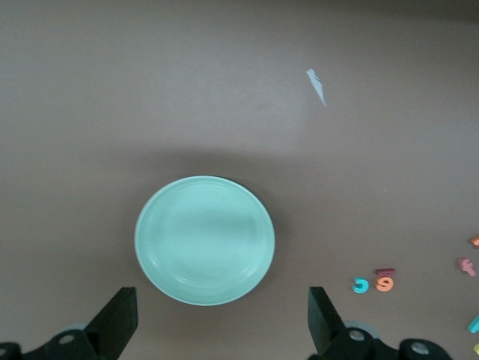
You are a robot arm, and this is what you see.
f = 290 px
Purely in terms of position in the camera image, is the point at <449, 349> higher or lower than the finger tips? lower
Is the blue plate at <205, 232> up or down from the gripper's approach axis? down
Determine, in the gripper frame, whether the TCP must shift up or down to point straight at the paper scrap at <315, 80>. up
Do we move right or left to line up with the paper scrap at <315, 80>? right
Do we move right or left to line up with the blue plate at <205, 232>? left
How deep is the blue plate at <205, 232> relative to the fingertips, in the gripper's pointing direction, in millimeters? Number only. 268
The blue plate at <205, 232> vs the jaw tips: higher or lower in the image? higher
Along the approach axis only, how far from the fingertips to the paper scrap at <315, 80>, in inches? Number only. 10.0
